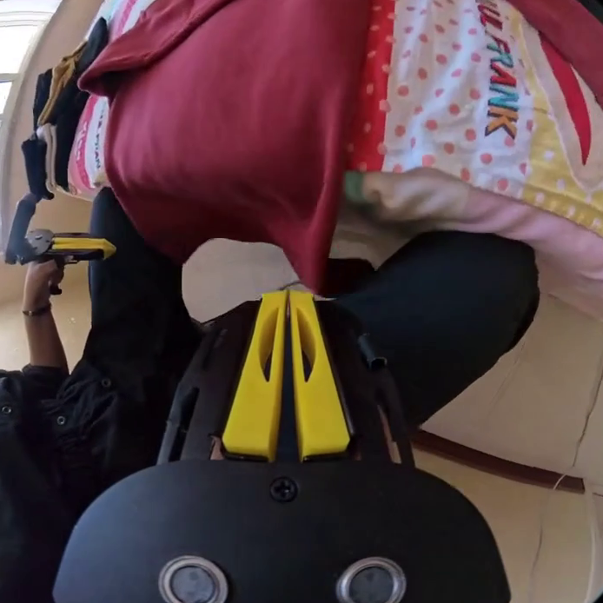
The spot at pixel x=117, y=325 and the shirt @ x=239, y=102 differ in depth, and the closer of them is the shirt @ x=239, y=102.
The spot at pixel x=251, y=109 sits 19.1 cm from the camera.
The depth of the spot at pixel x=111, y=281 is 41.8 cm.
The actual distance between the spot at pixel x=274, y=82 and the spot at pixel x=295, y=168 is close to 8.8 cm.
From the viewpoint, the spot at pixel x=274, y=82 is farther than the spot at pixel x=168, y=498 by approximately 13.2 cm.
